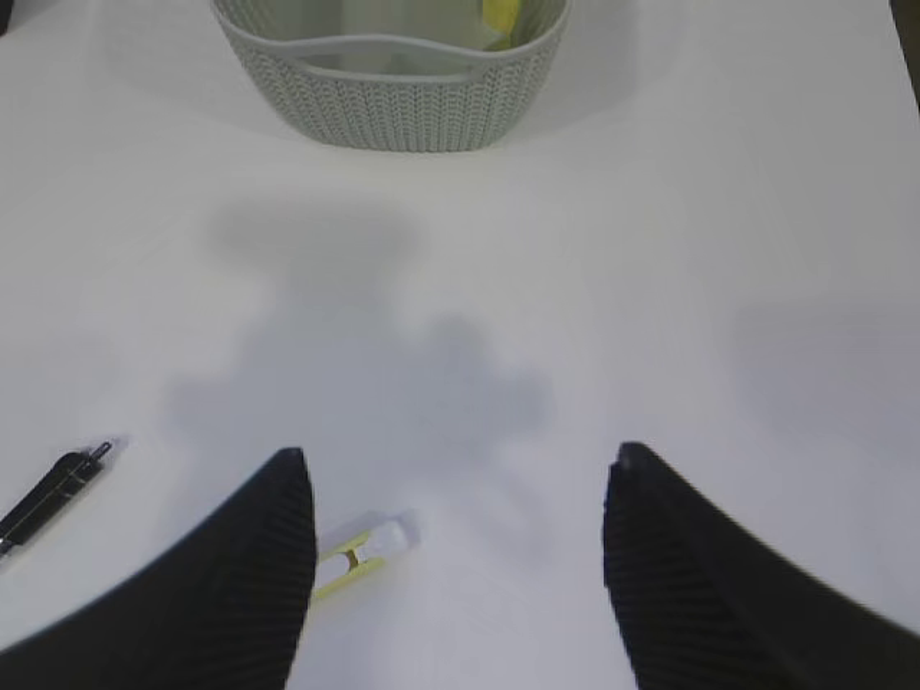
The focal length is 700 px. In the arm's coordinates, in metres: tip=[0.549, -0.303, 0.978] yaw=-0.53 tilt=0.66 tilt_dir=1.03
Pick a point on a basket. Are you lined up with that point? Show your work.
Basket: pixel (465, 97)
Going straight down, the gripper lands at: (444, 476)
Gap right in the image ≈ 0.009 m
Gap up in the image ≈ 0.154 m
Image right, in the arm's axes = (cos(yaw), sin(yaw)) = (cos(-0.53), sin(-0.53)) = (0.863, -0.506)
Image up, in the arm's axes = (-sin(yaw), cos(yaw)) = (0.506, 0.863)
Move = gap right × image right + gap up × image up = 0.009 × (0.863, -0.506) + 0.154 × (0.506, 0.863) = (0.086, 0.128) m
Goal = tip + move = (0.549, -0.303) + (0.086, 0.128) = (0.635, -0.175) m
Length of the move = √(0.086² + 0.128²) = 0.154 m
Lined up (within 0.02 m)? 0.154 ≥ 0.02, so no
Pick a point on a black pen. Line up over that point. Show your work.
Black pen: pixel (78, 467)
Going straight down, the gripper lands at: (444, 476)
Gap right in the image ≈ -0.153 m
Gap up in the image ≈ 0.006 m
Image right, in the arm's axes = (cos(yaw), sin(yaw)) = (cos(-0.53), sin(-0.53)) = (0.863, -0.506)
Image up, in the arm's axes = (-sin(yaw), cos(yaw)) = (0.506, 0.863)
Move = gap right × image right + gap up × image up = -0.153 × (0.863, -0.506) + 0.006 × (0.506, 0.863) = (-0.129, 0.083) m
Goal = tip + move = (0.549, -0.303) + (-0.129, 0.083) = (0.420, -0.220) m
Length of the move = √((-0.129)² + 0.083²) = 0.153 m
Lined up before moving (within 0.02 m)? 0.153 ≥ 0.02, so no
